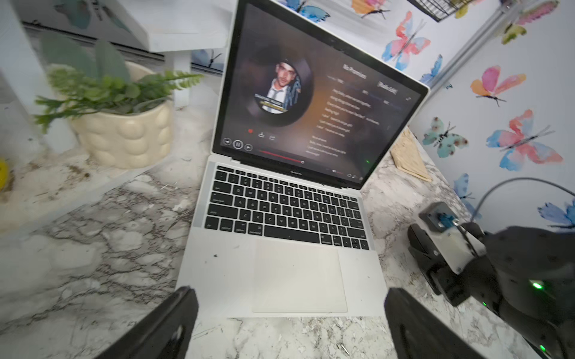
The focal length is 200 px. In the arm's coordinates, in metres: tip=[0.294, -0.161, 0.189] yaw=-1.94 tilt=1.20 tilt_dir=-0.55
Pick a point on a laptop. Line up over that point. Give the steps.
Laptop: at (316, 110)
Spot straight below the gripper: (225, 333)
Error right in the image ≈ 0.062 m
Error up in the image ≈ 0.249 m
Image right, in the arm's axes = (cos(yaw), sin(yaw)) = (cos(-1.94), sin(-1.94)) = (-0.361, -0.933)
Image up, in the arm's axes = (-sin(yaw), cos(yaw)) = (0.933, -0.361)
Move = error right × image right + error up × image up = 0.062 × (-0.361, -0.933) + 0.249 × (0.933, -0.361) = (0.210, -0.148) m
Target = tip + move = (0.294, -0.161) + (0.210, -0.148) = (0.504, -0.309) m
Distance to move = √(0.210² + (-0.148)²) = 0.257 m
Already lined up (within 0.02 m)? 0.257 ≥ 0.02, so no
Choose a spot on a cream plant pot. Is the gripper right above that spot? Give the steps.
Cream plant pot: at (128, 141)
Spot straight below the gripper: (225, 333)
Error right in the image ≈ -0.148 m
Error up in the image ≈ 0.154 m
Image right, in the arm's axes = (cos(yaw), sin(yaw)) = (cos(-1.94), sin(-1.94)) = (-0.361, -0.933)
Image up, in the arm's axes = (-sin(yaw), cos(yaw)) = (0.933, -0.361)
Move = error right × image right + error up × image up = -0.148 × (-0.361, -0.933) + 0.154 × (0.933, -0.361) = (0.197, 0.082) m
Target = tip + move = (0.294, -0.161) + (0.197, 0.082) = (0.491, -0.079) m
Distance to move = √(0.197² + 0.082²) = 0.213 m
Lined up (within 0.02 m)? 0.213 ≥ 0.02, so no
